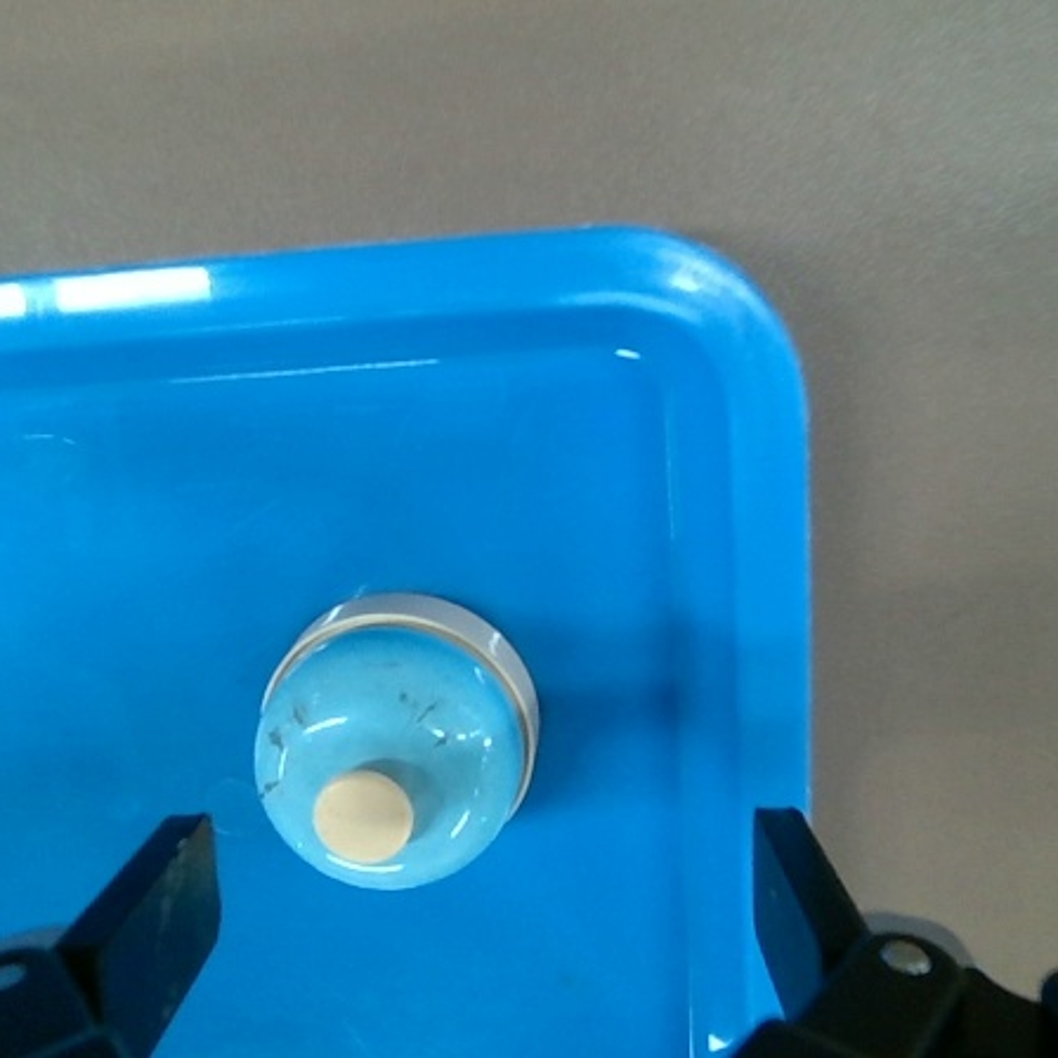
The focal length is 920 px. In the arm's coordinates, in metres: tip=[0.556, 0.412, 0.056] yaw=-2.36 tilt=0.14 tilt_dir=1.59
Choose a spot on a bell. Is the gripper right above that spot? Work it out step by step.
Bell: pixel (402, 735)
Spot straight below the gripper: (503, 754)
Error right in the picture ≈ -0.018 m
Error up in the picture ≈ 0.007 m
Picture right, in the arm's axes = (cos(yaw), sin(yaw)) = (cos(-2.36), sin(-2.36)) = (-0.710, -0.704)
Picture up, in the arm's axes = (-sin(yaw), cos(yaw)) = (0.704, -0.710)
Move = error right · picture right + error up · picture up = -0.018 · (-0.710, -0.704) + 0.007 · (0.704, -0.710) = (0.018, 0.008) m
Target = tip + move = (0.556, 0.412) + (0.018, 0.008) = (0.574, 0.420) m
Distance to move = √(0.018² + 0.008²) = 0.01970 m
Lined up (within 0.02 m)? 0.01970 < 0.02, so yes
